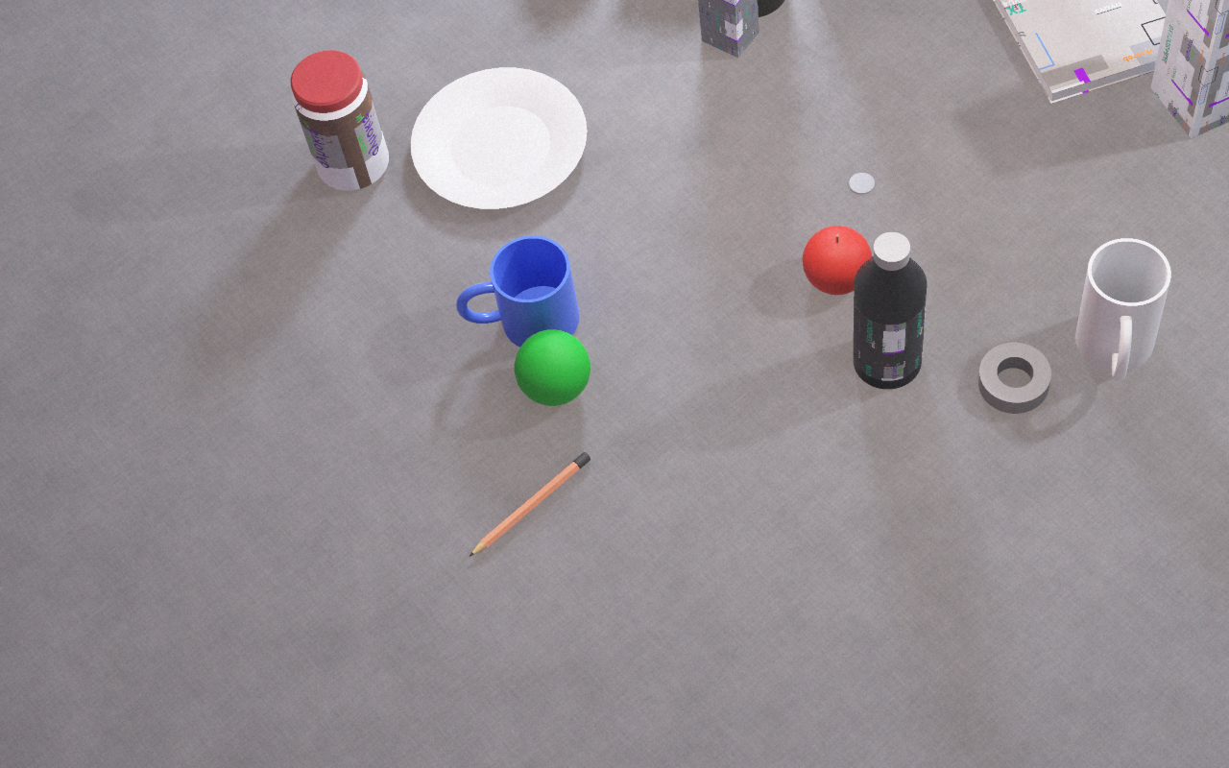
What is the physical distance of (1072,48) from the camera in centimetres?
202.0

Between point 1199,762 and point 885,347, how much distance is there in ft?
1.411

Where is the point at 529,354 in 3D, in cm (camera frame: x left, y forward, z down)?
(7.5, 183.8, -2.6)

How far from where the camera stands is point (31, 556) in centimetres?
185.2

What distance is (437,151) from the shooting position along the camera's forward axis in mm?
2034

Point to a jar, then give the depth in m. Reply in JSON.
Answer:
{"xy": [339, 120], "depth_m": 1.933}

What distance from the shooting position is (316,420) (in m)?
1.899

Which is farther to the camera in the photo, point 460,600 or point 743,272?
point 743,272

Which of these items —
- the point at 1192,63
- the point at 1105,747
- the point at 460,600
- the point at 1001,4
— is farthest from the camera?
the point at 1001,4

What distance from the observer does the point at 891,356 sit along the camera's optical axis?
1813 millimetres

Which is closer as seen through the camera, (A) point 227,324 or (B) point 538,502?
(B) point 538,502

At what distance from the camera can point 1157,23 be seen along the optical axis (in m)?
2.026

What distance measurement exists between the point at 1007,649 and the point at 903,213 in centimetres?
45.0

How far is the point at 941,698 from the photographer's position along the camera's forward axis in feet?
5.595

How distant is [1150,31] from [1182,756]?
0.737 meters

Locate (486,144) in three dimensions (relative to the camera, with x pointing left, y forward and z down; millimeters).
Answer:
(126, 2040, -235)

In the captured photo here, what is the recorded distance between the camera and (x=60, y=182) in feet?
6.787

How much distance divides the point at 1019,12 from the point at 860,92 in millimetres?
178
